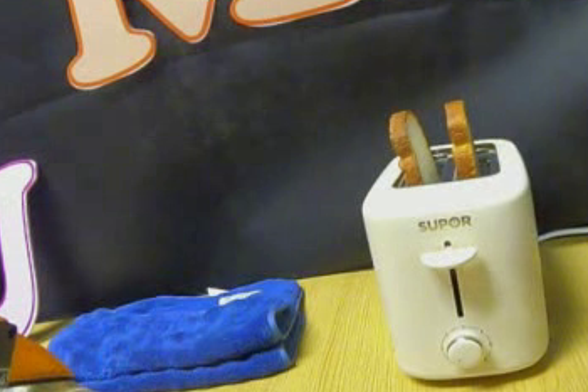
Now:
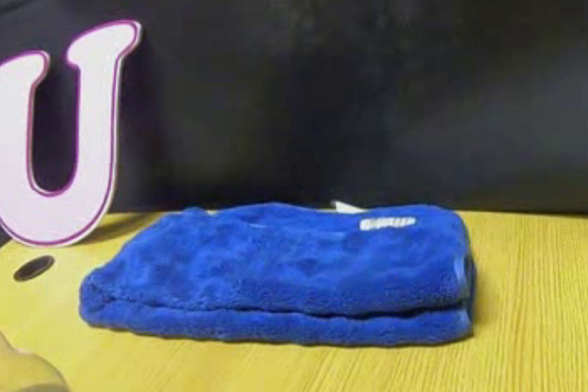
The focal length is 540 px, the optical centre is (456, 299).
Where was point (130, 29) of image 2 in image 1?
[27, 167]
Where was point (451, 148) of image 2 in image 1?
[280, 229]
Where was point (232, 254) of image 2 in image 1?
[127, 337]
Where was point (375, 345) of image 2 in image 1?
[226, 383]
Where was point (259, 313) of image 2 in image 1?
[146, 374]
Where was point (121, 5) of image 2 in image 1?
[17, 146]
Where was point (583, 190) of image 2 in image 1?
hidden
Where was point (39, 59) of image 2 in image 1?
out of view
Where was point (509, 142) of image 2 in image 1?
[322, 216]
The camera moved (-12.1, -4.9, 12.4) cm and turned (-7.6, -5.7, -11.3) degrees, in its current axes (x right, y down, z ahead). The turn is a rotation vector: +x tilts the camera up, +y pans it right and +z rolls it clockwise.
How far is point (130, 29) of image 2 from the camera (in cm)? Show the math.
Match in image 1: (27, 167)
Lens distortion: too large to triangulate
Estimated depth ≈ 45.8 cm
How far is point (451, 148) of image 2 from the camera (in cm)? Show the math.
Match in image 1: (280, 229)
Lens distortion: too large to triangulate
Estimated depth ≈ 53.0 cm
